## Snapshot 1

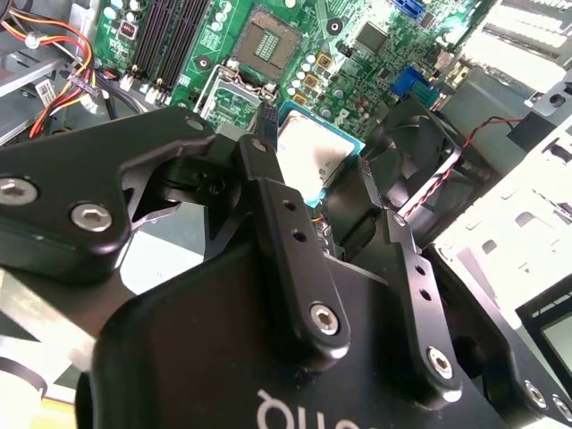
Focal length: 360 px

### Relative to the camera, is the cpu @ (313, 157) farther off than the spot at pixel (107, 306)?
Yes.

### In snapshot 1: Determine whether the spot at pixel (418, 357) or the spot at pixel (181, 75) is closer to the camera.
spot at pixel (418, 357)

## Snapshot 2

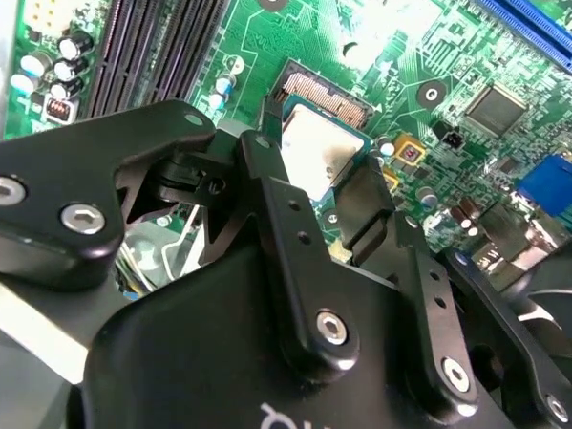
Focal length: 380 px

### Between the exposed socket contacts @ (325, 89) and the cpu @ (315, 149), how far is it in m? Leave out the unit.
0.025

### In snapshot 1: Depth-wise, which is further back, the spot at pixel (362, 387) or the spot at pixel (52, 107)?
spot at pixel (52, 107)

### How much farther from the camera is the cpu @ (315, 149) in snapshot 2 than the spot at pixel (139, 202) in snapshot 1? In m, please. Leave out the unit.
0.051

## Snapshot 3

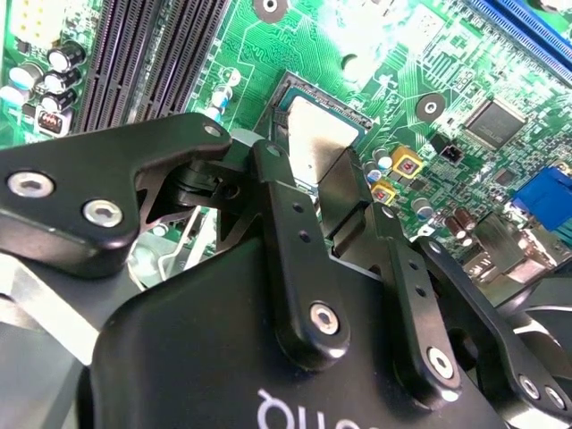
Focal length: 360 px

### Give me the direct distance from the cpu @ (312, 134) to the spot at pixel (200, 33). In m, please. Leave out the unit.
0.056

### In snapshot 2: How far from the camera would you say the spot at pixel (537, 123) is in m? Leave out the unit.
0.164

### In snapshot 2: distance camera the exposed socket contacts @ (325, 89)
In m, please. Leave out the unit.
0.153

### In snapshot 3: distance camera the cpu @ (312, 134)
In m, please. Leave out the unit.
0.146

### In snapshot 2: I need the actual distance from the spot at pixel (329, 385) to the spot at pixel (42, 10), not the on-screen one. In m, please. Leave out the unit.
0.150

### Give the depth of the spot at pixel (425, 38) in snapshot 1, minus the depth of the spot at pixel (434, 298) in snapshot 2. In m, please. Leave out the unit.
0.177

